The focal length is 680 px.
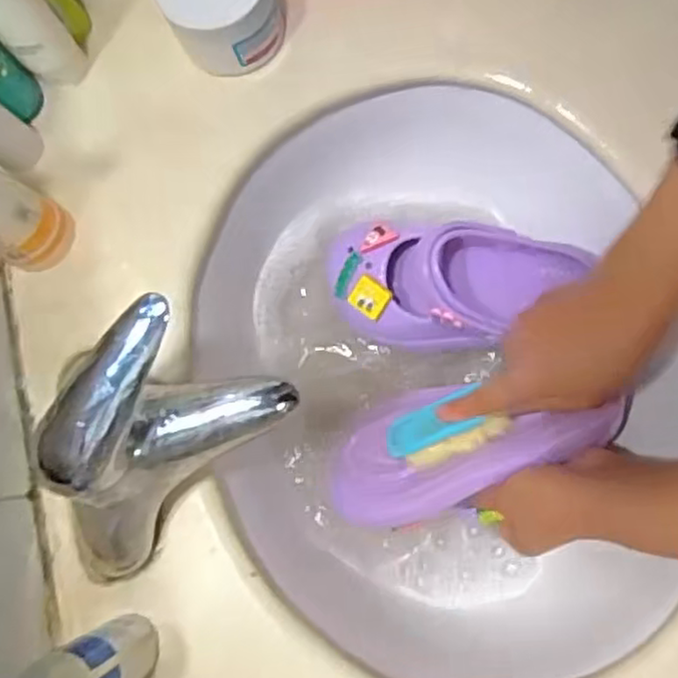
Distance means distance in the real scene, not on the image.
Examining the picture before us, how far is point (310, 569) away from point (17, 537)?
7.91 inches

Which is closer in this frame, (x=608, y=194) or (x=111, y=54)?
(x=111, y=54)

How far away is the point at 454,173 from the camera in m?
0.578

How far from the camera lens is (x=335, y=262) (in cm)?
58.2

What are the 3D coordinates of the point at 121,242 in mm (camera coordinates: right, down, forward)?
(-151, -70, 489)

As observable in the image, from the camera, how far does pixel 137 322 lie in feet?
1.212

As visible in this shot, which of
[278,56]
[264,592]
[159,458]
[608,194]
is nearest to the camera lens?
[159,458]

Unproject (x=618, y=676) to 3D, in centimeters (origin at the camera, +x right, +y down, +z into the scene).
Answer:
(16.8, 19.9, 42.1)

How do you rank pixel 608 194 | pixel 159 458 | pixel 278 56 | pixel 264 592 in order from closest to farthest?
pixel 159 458 → pixel 264 592 → pixel 278 56 → pixel 608 194

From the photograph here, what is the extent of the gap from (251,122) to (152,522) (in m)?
0.282

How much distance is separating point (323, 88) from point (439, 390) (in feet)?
0.835

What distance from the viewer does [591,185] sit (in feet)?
1.876

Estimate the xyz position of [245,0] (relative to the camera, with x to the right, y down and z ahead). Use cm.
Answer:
(-6.3, -23.0, 44.3)

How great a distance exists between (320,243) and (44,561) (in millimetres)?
300

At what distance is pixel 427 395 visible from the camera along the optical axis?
555 millimetres

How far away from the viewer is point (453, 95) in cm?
53.8

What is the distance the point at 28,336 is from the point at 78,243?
0.228 feet

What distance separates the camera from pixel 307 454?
563mm

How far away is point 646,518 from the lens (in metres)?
0.401

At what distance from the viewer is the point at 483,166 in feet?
1.886

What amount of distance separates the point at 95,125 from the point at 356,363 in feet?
0.896

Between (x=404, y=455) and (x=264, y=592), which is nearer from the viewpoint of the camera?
(x=264, y=592)
